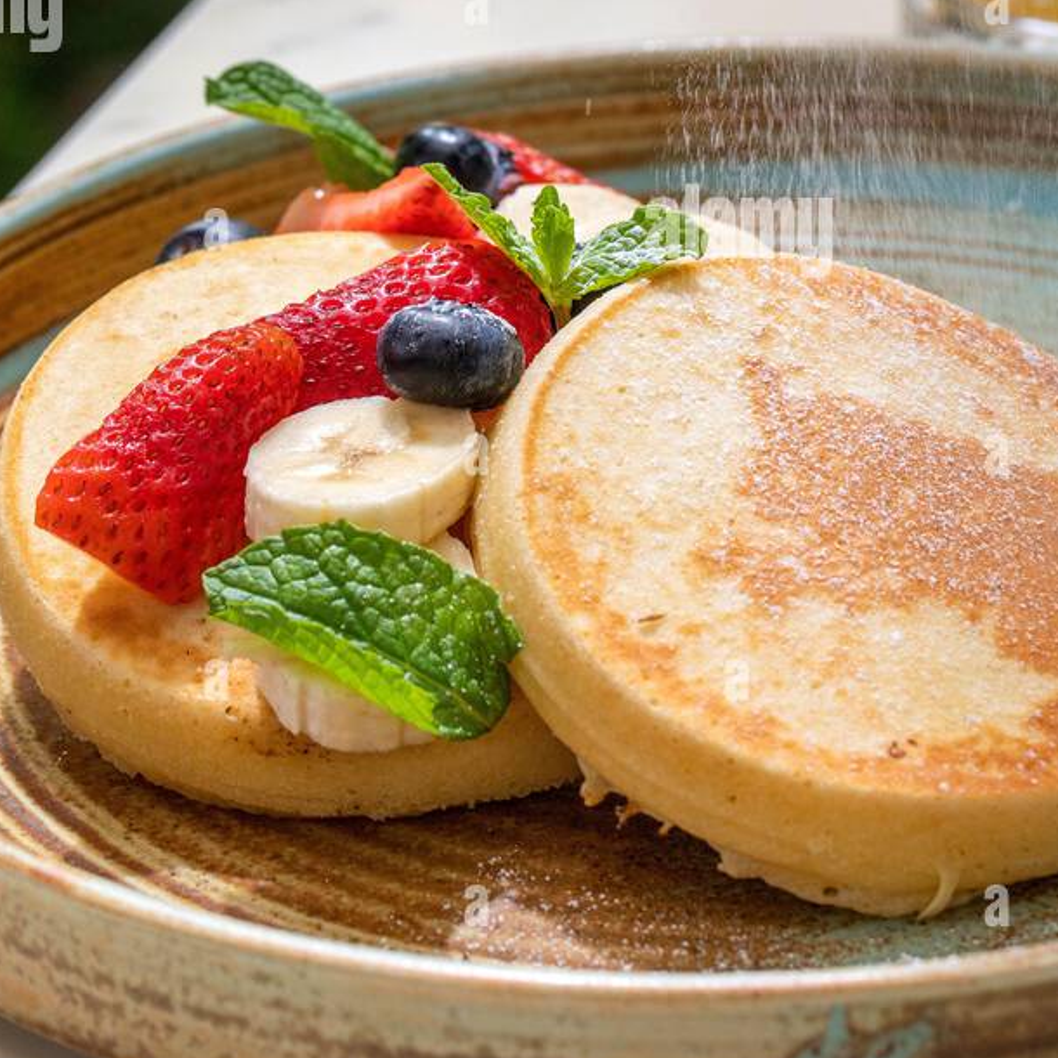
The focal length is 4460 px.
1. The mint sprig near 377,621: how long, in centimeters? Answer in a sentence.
The physical length of the mint sprig near 377,621 comes to roughly 3.5 cm.
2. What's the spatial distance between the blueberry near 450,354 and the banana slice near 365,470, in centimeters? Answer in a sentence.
The vector from the blueberry near 450,354 to the banana slice near 365,470 has a length of 1.8 cm.
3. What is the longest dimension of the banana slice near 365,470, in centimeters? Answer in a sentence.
The actual length of the banana slice near 365,470 is close to 2.8 cm.
